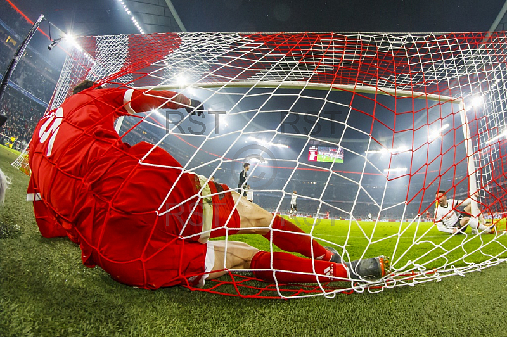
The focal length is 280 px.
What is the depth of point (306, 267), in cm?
103.8
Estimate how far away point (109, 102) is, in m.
1.09
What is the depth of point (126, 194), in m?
0.88
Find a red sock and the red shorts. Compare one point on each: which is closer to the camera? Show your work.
Red sock: at (295, 267), depth ≈ 103.6 cm
Red shorts: at (167, 246), depth ≈ 91.8 cm
Depths: 91.8 < 103.6
Closer to the camera: red shorts
